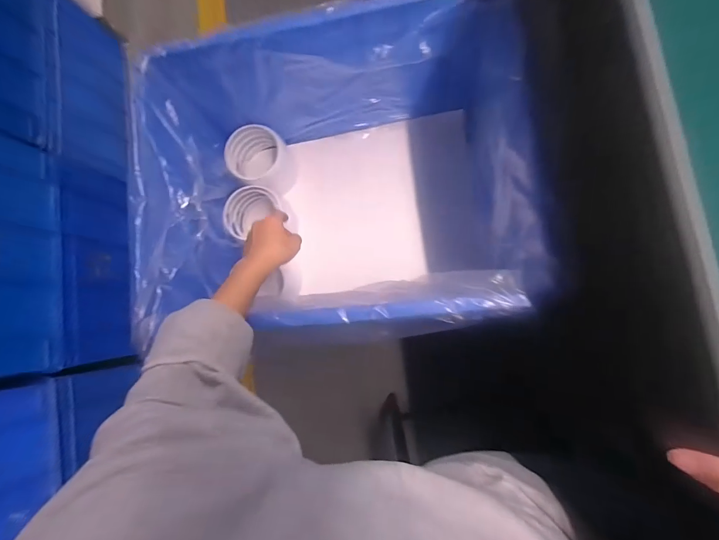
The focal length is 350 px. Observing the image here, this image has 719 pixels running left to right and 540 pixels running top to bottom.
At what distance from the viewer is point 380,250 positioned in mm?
786

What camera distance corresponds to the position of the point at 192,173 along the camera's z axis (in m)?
0.515

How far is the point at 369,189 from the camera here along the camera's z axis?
2.519 ft

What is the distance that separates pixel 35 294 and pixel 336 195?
0.927m

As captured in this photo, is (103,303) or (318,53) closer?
(318,53)

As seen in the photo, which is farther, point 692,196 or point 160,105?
point 160,105

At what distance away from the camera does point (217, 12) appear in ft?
3.772

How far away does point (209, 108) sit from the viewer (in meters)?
0.583

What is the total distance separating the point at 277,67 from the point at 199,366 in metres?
0.446

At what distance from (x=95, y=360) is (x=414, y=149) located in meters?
0.909

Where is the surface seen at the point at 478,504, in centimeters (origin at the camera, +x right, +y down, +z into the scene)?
(10.5, 20.8, 30.8)

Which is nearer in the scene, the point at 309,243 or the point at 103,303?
the point at 309,243

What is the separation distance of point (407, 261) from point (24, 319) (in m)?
1.063

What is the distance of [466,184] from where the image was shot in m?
0.610

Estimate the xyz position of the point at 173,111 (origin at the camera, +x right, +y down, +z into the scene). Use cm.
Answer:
(-28.2, -24.0, 52.7)

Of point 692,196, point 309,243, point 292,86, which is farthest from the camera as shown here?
point 309,243

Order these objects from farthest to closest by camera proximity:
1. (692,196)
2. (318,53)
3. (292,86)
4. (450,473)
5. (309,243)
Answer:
(309,243) → (292,86) → (318,53) → (450,473) → (692,196)

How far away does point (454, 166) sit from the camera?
622 millimetres

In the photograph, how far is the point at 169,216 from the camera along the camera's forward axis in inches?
20.10

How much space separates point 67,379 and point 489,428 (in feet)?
3.083

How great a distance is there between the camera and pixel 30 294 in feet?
3.171

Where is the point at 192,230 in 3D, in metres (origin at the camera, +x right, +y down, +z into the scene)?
(-0.253, -0.060, 0.525)

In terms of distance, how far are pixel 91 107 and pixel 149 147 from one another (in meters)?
0.789
